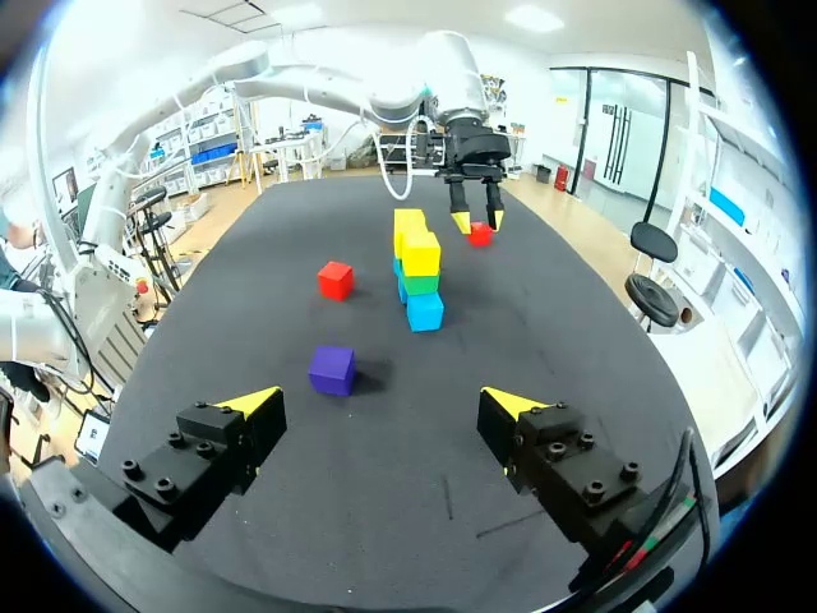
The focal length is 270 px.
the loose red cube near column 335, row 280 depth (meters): 0.288
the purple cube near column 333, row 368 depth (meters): 0.200
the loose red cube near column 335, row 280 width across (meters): 0.041
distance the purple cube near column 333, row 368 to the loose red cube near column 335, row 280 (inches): 4.6
